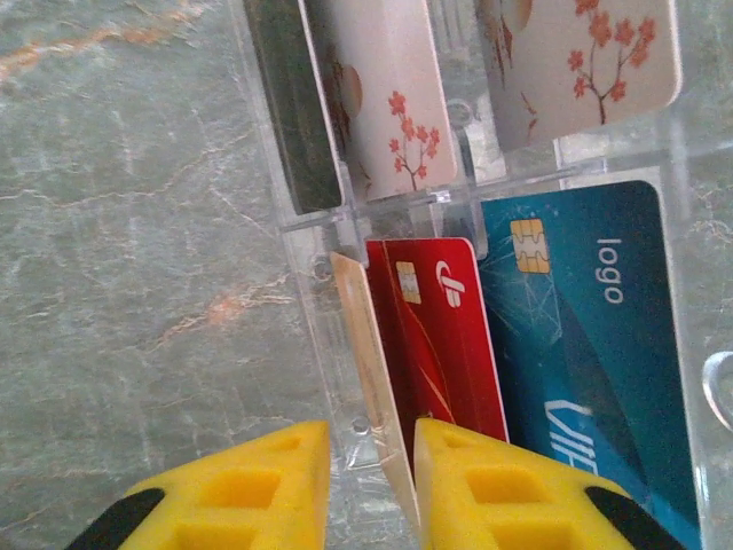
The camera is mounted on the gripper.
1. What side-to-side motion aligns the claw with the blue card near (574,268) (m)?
Right by 0.036 m
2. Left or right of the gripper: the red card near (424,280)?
Right
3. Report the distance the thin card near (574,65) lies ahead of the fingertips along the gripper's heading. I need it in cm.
Approximately 1.5 cm
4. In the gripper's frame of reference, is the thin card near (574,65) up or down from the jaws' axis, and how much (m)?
Up by 0.071 m
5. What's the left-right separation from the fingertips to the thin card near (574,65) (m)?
Right by 0.034 m
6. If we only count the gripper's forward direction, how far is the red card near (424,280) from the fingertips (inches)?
Approximately 1.0 in
